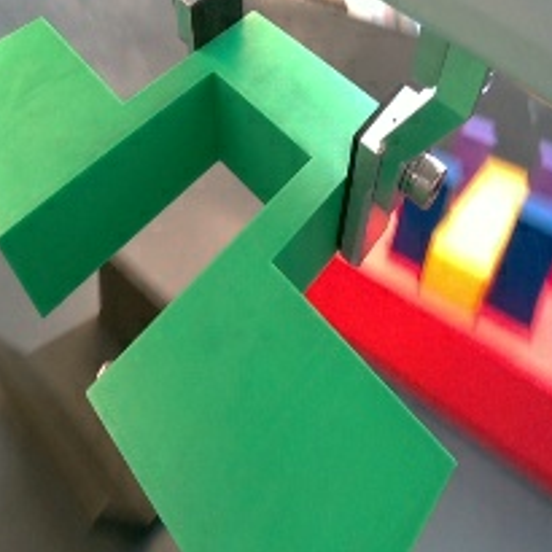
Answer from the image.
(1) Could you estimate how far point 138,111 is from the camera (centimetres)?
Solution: 12.6 centimetres.
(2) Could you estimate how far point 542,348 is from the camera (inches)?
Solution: 10.5 inches.
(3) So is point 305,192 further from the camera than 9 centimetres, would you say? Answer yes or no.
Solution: Yes.
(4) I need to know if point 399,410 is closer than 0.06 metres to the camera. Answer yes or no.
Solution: No.
